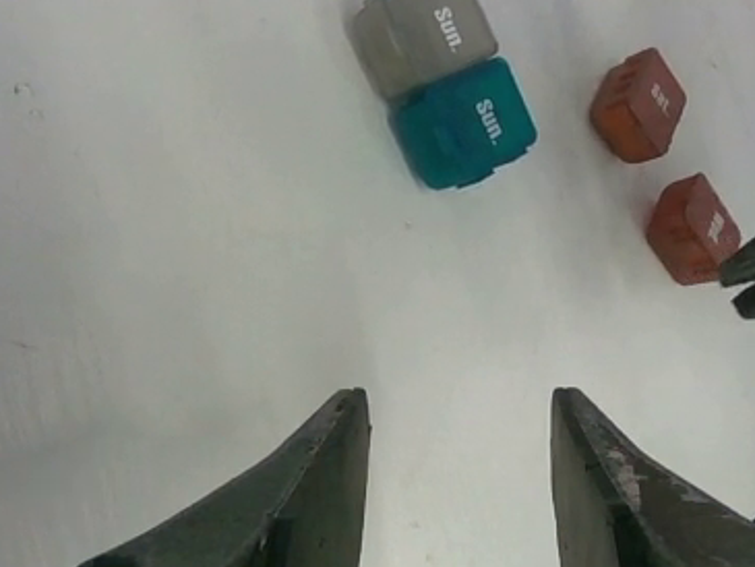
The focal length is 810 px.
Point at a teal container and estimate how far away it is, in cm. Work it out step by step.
Location: (464, 127)
Edge pixels: (443, 79), (486, 178)
Size in pixels = sqrt((486 - 443)**2 + (178 - 79)**2) = 108 px
Real size ~ 3.0 cm
Depth = focal length * real size / size in pixels = 810 * 3.0 / 108 = 22.5 cm
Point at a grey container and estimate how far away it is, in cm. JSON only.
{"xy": [423, 30], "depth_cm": 22.2}
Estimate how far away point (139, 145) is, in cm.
18.3
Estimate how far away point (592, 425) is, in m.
0.12
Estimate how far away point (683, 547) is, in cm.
7.8
